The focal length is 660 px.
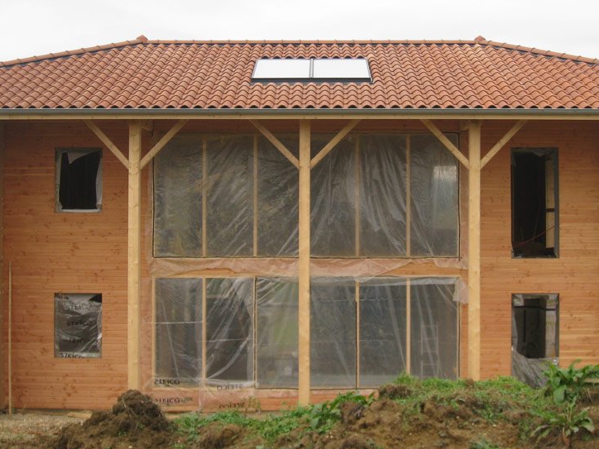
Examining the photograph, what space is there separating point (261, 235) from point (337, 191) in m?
1.58

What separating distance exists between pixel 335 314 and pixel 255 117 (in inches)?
149

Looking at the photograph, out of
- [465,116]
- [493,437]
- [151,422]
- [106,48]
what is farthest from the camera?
[106,48]

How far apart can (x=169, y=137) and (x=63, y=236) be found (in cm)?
301

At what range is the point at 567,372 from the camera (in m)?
7.26

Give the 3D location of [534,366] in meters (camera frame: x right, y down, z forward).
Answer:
(4.20, 2.54, 11.79)

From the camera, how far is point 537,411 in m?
6.85

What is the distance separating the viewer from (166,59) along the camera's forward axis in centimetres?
1332

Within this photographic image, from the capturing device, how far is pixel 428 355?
11770 millimetres

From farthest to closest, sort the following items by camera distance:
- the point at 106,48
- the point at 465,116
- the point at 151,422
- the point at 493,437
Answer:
the point at 106,48, the point at 465,116, the point at 151,422, the point at 493,437

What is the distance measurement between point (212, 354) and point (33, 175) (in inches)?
179

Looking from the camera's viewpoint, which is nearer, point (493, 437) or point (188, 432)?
point (493, 437)

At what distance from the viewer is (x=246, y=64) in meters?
13.2

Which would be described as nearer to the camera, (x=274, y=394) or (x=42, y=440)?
(x=42, y=440)

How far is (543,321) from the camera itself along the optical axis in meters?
13.9

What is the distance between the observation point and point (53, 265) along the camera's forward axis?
471 inches

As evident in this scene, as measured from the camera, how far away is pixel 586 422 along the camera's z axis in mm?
6466

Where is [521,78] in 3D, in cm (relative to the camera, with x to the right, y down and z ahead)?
(404, -267, 1199)

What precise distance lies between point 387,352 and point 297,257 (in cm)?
233

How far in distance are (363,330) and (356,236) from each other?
5.52 ft

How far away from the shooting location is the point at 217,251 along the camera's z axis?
1191 centimetres

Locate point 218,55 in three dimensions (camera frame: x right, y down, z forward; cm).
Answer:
(-169, -353, 1386)
